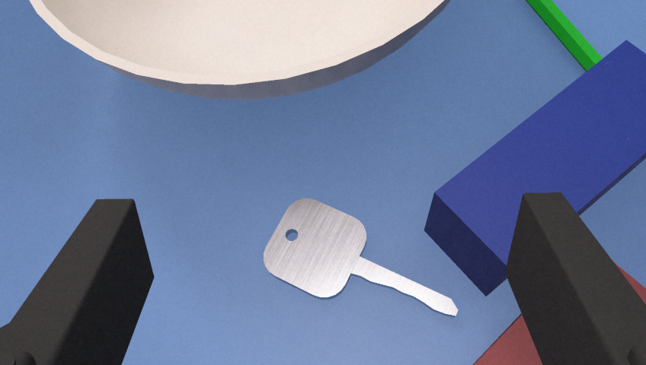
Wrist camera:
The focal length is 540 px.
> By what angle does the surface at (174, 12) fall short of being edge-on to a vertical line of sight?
84 degrees
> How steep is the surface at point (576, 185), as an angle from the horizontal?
0 degrees
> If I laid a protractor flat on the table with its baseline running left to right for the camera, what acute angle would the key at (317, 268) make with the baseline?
27 degrees
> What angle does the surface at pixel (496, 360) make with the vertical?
90 degrees
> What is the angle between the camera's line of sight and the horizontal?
65 degrees
